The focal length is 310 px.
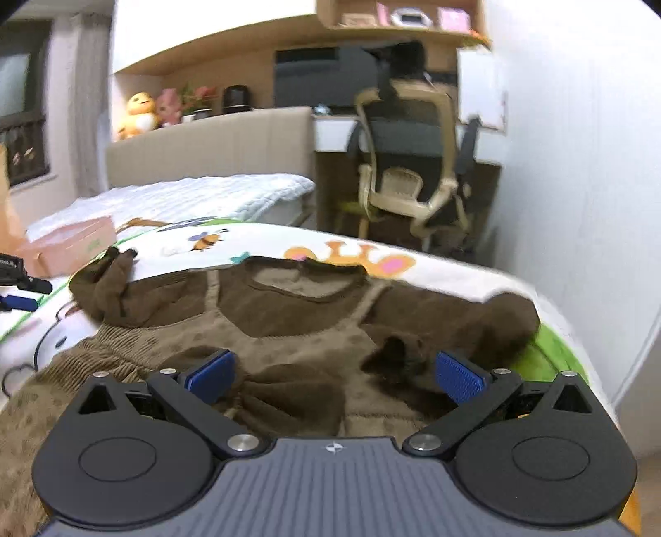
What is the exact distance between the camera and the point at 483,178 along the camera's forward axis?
143.8 centimetres

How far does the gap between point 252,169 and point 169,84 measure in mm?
1334

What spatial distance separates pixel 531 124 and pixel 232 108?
1.74 m

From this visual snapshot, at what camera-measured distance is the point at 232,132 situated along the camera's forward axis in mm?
1396

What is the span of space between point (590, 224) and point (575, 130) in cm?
26.3

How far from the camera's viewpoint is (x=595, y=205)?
0.52 m

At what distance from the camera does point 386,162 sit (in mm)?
1308

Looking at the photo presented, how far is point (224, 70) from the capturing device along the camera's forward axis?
1.68 meters

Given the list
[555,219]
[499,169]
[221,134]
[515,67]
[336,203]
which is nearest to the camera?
[555,219]

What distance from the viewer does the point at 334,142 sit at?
1402mm

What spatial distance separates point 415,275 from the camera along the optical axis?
1.271 ft

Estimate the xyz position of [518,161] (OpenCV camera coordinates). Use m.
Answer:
(0.721, -0.469, 0.995)

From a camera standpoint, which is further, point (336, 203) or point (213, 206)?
point (336, 203)

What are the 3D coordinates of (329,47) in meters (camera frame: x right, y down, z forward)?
(-0.036, -1.418, 1.483)

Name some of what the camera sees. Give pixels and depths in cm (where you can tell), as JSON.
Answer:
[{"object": "brown garment", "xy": [298, 326]}, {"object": "beige office chair", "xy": [407, 165], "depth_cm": 122.8}, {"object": "cartoon-printed play mat", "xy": [265, 244], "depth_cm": 47.7}]

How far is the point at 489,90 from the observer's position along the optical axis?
3.950 ft

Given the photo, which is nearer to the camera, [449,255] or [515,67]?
[515,67]

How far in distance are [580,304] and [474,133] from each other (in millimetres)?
763
